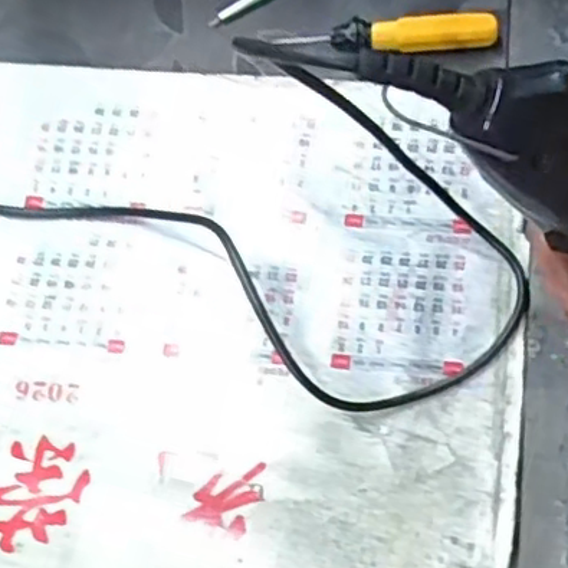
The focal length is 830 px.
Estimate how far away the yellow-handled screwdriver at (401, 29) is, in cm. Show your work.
Edges: (276, 42), (500, 29)
Actual size across the line of sight ~ 11.4 cm
Size in the image = sqrt((500 - 276)**2 + (42 - 29)**2) = 224 px
Distance from the camera = focal length * actual size / size in the image = 830 * 11.4 / 224 = 42.2 cm
